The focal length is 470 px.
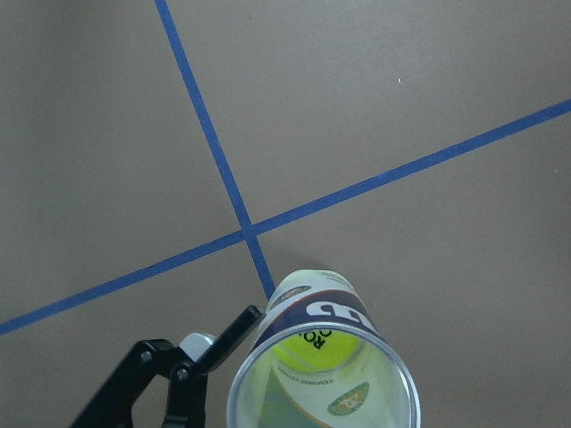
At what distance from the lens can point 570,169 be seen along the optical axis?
0.387 m

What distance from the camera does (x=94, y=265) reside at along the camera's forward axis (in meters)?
0.430

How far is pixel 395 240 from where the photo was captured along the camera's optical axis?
0.399 metres

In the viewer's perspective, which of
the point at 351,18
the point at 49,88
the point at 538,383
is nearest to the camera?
the point at 538,383

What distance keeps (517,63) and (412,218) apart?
0.164m

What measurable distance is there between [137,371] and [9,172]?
29.5cm

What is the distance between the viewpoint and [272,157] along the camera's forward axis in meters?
0.420

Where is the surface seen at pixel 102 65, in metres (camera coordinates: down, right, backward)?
(-0.143, -0.175, -0.450)

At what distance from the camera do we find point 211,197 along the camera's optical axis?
423 millimetres

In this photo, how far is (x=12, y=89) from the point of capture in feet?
1.506

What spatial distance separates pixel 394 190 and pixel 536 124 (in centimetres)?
13.2

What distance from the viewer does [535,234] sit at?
0.385 meters

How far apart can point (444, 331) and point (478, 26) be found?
0.267 metres

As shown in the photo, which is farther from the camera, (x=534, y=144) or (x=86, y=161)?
(x=86, y=161)

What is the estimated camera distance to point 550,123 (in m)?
0.393

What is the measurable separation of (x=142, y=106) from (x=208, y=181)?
0.097 m

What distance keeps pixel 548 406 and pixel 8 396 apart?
466 millimetres

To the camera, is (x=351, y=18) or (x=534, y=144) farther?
(x=351, y=18)

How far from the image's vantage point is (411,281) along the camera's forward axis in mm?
394

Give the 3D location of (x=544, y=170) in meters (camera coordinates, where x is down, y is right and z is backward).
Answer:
(-0.037, 0.218, -0.390)

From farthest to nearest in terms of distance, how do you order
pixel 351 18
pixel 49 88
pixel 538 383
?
1. pixel 49 88
2. pixel 351 18
3. pixel 538 383

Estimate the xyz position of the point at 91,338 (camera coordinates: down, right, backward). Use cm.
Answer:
(11.2, -17.4, -42.3)

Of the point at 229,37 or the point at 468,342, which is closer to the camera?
the point at 468,342
